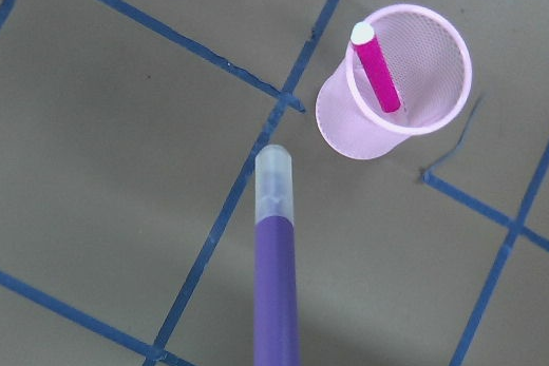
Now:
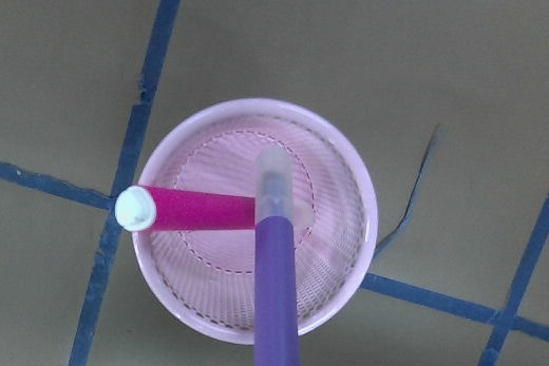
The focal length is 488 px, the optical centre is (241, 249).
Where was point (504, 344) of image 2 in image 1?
[514, 244]
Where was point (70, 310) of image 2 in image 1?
[237, 159]
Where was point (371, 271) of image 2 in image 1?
[434, 174]
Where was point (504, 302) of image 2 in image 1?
[516, 213]
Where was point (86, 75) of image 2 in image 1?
[282, 17]
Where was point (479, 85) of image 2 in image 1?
[508, 75]
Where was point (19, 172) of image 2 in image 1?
[229, 64]
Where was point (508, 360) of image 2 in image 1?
[516, 256]
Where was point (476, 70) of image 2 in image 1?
[507, 66]
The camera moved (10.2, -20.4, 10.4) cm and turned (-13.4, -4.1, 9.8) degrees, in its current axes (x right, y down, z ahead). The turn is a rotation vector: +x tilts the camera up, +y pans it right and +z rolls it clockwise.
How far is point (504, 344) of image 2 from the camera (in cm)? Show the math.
Match in image 1: (514, 244)
Lens distortion: small
With the camera's turn undone = (514, 244) rotated by (13.4, 4.1, -9.8) degrees = (559, 70)
Parallax in y = 70 - 344 = -274 px
Pixels from centre = 70 - 249 = -179 px
Depth = (focal length × move down - pixels from centre × move ahead) / parallax = (488 × (-20.4) - (-179) × 10.4) / (-274) = (-9955.2 - (-1861.6)) / (-274) = -8093.6 / (-274) = 29.5 cm
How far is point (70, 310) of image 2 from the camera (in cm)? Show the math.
Match in image 1: (237, 159)
Lens distortion: small
With the camera's turn undone = (237, 159) rotated by (13.4, 4.1, -9.8) degrees = (246, 33)
Parallax in y = 33 - 310 = -277 px
Pixels from centre = 33 - 249 = -216 px
Depth = (focal length × move down - pixels from centre × move ahead) / parallax = (488 × (-20.4) - (-216) × 10.4) / (-277) = (-9955.2 - (-2246.4)) / (-277) = -7708.8 / (-277) = 27.8 cm
